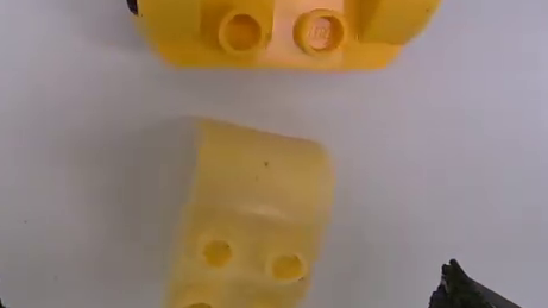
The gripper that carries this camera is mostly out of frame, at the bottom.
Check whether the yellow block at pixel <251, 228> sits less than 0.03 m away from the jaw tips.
yes

